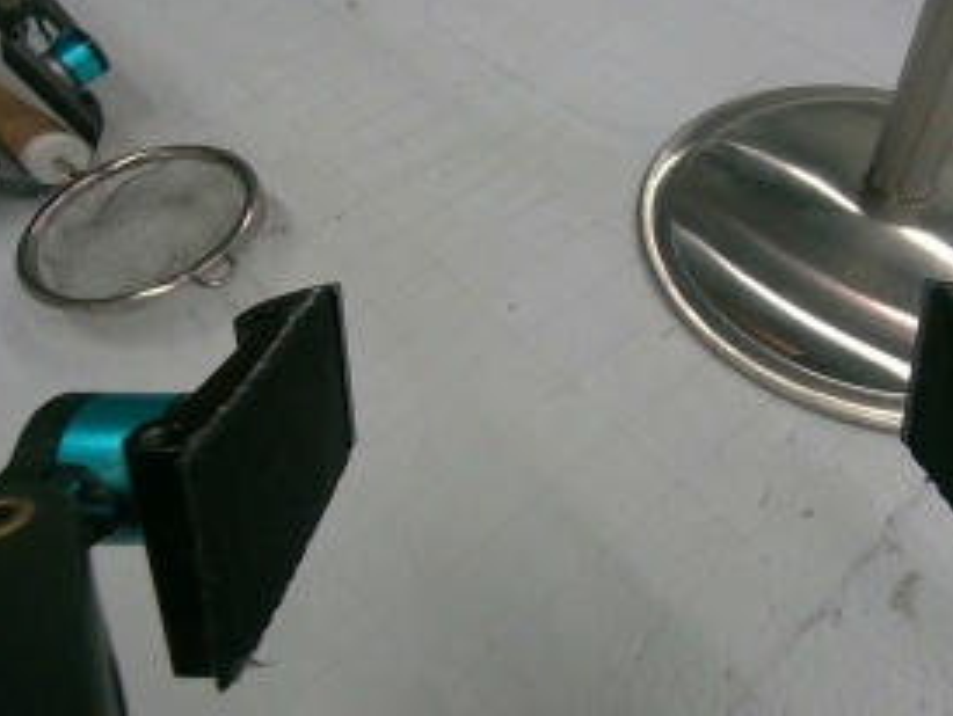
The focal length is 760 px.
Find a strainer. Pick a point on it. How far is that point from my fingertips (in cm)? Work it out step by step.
Where the fingertips would meet: pixel (608, 342), depth ≈ 11.2 cm
Strainer: pixel (140, 224), depth ≈ 24.5 cm
Ahead = object depth − fingertip depth = 24.5 − 11.2 = 13.3 cm
Right of the fingertips ≈ -14.1 cm
Down from the fingertips ≈ -3.0 cm
Total distance = √(ahead² + right² + down²) = √(13.3² + (-14.1)² + (-3.0)²) = 19.6 cm
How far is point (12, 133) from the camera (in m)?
0.234
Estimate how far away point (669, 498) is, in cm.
17.7
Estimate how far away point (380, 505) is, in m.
0.178
